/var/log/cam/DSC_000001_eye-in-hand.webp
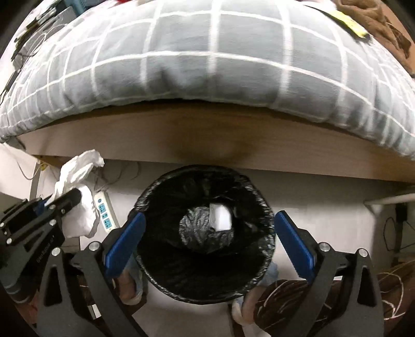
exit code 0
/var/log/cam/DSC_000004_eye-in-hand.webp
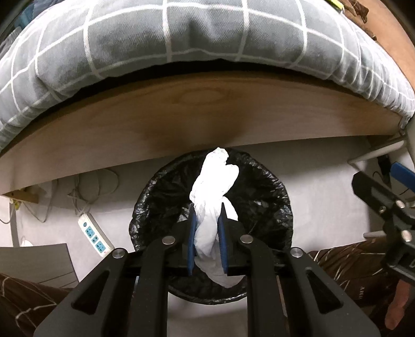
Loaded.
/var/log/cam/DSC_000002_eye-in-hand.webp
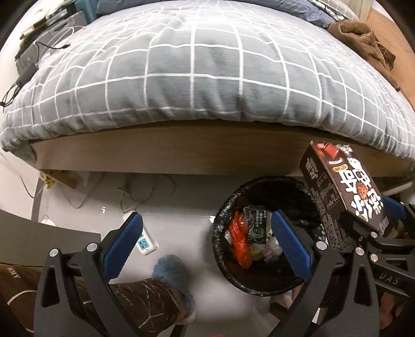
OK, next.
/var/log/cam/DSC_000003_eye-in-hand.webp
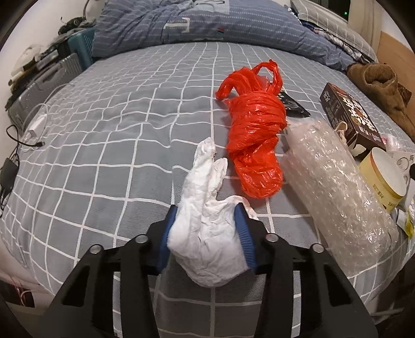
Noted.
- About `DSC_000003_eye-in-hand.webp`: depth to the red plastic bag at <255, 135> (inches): 5.0
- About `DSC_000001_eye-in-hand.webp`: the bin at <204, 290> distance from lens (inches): 10.2
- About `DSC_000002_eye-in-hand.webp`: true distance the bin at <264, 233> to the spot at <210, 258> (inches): 8.3
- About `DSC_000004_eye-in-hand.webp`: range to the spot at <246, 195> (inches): 13.6
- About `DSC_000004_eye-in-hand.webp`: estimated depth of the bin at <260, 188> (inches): 11.7
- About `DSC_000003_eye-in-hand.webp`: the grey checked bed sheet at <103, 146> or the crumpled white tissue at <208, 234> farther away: grey checked bed sheet
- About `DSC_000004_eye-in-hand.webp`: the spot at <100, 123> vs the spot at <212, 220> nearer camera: spot at <212, 220>
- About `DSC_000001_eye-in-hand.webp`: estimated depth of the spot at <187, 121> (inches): 6.7
